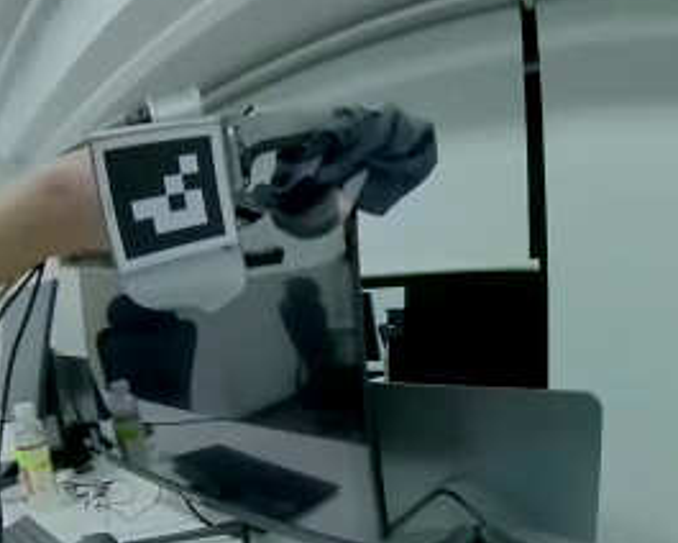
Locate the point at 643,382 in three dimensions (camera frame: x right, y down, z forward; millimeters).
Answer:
(471, 171, 464)

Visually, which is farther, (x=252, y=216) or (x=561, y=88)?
(x=561, y=88)

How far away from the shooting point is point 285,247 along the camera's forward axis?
37.0 cm

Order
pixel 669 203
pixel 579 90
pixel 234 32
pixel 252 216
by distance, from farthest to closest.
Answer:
pixel 234 32
pixel 579 90
pixel 669 203
pixel 252 216

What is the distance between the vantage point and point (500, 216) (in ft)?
2.139

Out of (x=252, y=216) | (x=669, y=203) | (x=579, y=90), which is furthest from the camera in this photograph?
(x=579, y=90)

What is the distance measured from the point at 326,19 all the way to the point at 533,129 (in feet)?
1.857

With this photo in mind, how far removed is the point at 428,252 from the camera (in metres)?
0.738

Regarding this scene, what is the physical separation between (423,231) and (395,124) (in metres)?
0.491

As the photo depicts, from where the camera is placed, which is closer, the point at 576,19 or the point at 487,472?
the point at 487,472

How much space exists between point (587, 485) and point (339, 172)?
37.4 centimetres

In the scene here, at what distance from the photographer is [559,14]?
0.612m

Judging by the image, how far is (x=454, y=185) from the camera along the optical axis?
0.715 metres

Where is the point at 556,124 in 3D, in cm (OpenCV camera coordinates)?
(36.1, -27.6, 60.0)

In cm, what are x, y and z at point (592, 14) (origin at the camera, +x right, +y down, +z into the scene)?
(42.3, -51.3, 57.1)

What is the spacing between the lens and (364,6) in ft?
2.721

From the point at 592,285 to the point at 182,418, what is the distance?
25.01 inches

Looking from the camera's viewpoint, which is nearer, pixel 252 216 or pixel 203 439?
pixel 252 216

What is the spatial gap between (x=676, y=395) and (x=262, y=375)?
0.601 meters

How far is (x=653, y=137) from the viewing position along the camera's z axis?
49.0 cm

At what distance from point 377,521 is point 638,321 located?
0.497 m

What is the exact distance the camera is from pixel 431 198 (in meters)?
0.744

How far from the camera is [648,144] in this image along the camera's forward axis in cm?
49.5
